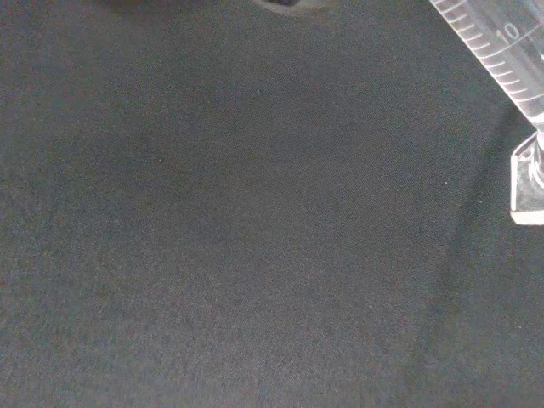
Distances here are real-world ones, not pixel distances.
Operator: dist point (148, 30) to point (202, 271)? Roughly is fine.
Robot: 121 mm
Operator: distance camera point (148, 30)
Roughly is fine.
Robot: 256 mm
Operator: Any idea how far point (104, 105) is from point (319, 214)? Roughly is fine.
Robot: 118 mm
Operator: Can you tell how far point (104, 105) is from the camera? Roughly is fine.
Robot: 255 mm
